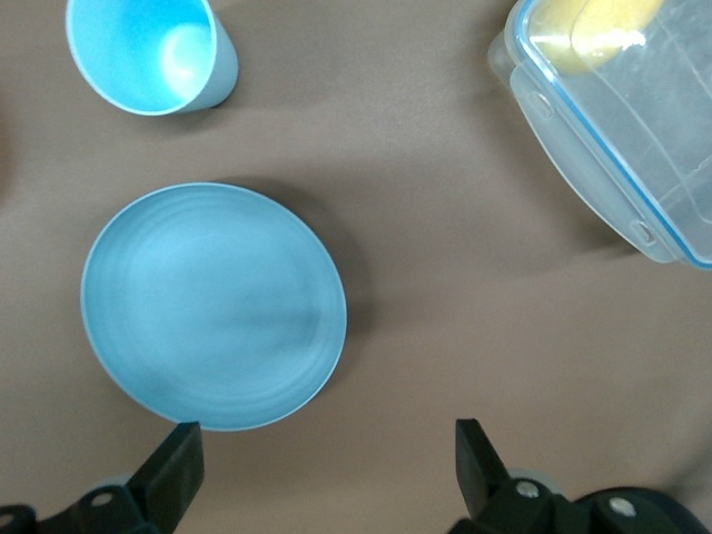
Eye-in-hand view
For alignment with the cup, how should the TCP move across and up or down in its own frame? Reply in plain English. Move the gripper 12.7 centimeters left and 18.8 centimeters up.
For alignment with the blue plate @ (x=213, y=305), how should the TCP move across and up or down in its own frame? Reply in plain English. Move the gripper 10.4 centimeters left and 0.9 centimeters up.
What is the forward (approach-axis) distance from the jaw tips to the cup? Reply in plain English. Around 14.6 centimeters forward.
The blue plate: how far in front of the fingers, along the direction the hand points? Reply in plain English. The blue plate is 18.4 centimeters ahead.
